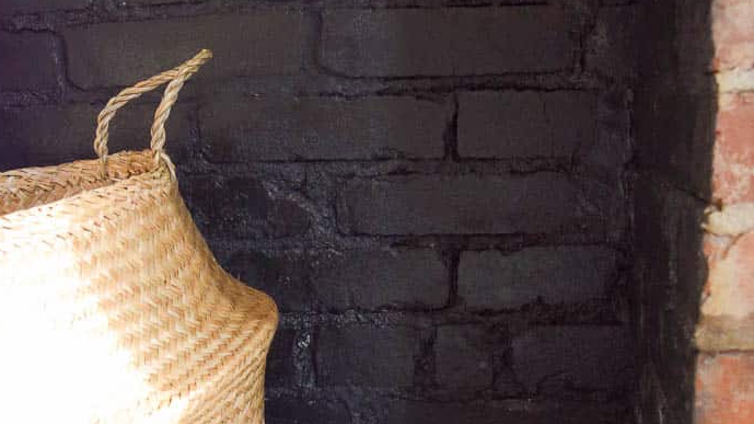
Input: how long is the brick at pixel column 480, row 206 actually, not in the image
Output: 208mm
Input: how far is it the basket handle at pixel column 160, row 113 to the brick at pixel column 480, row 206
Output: 258mm
